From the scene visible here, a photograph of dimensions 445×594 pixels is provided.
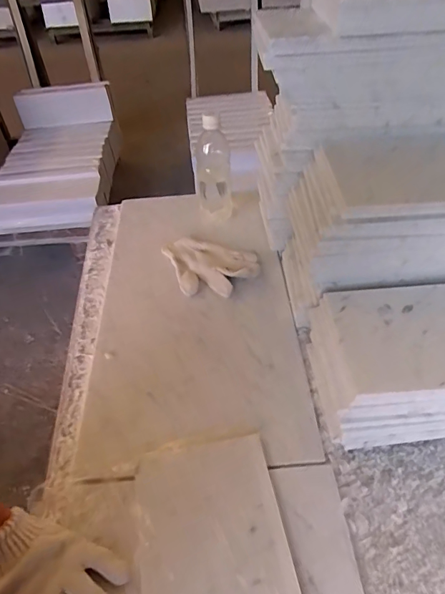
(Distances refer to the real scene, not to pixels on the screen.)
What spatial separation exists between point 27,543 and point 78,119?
2.578 metres

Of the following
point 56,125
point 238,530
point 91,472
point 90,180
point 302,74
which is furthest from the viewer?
point 56,125

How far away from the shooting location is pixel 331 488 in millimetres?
503

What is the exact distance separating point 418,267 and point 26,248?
2000mm

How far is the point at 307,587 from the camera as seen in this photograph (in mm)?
429

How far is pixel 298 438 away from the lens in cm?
54.0

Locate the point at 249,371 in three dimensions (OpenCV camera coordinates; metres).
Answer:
(0.038, 0.105, 0.614)

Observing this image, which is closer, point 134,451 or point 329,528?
point 329,528

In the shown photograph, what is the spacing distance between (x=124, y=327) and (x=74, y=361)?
91 mm

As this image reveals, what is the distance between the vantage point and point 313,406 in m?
0.578

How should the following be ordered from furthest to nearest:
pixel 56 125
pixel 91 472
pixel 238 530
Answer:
pixel 56 125 → pixel 91 472 → pixel 238 530

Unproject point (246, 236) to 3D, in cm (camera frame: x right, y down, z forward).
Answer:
(5.1, -12.9, 93.8)

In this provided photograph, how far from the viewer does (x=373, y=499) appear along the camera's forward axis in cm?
49.8

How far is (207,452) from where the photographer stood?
530 millimetres

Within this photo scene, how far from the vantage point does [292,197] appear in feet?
2.240

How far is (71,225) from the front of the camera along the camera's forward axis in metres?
2.035

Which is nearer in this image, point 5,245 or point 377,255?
point 377,255

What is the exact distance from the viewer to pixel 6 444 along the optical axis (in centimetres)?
143.0

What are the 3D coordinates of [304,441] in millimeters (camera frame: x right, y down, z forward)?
(101, 178, 538)

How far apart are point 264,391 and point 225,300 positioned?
0.184 m

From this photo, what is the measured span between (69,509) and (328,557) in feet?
0.950

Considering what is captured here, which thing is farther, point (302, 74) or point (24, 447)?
point (24, 447)

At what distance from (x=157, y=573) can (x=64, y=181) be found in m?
1.914
